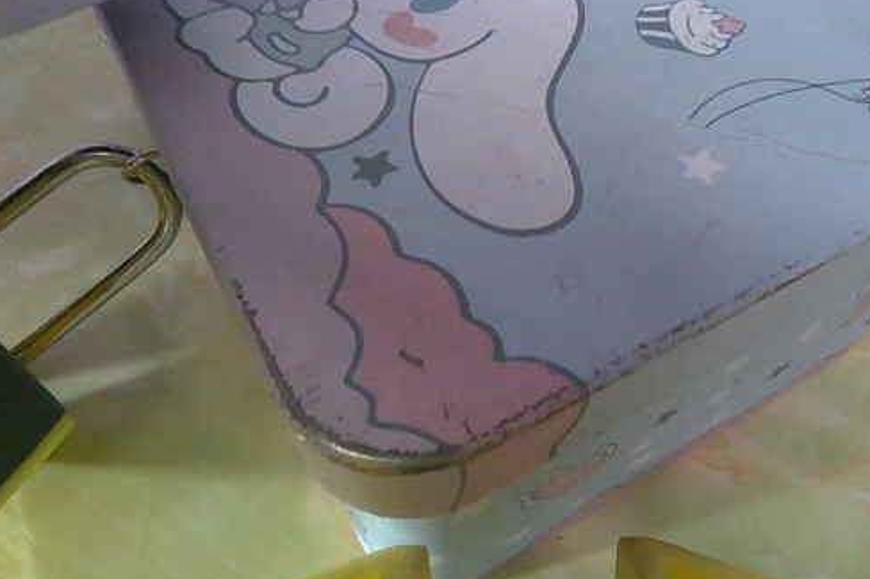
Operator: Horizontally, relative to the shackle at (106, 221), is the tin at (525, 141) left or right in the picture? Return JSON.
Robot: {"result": "right"}
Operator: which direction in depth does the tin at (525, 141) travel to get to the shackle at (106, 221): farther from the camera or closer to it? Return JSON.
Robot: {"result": "farther"}
